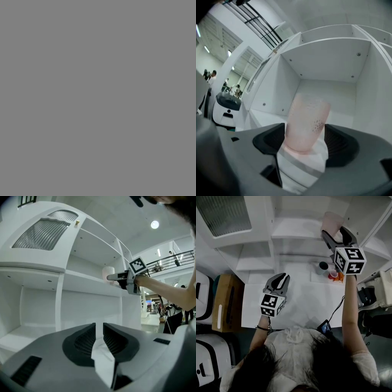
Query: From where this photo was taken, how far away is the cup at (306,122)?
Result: Around 3in.
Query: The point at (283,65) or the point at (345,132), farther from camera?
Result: The point at (283,65).
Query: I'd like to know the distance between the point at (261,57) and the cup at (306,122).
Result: Around 85in.
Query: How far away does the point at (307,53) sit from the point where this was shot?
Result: Around 8in.
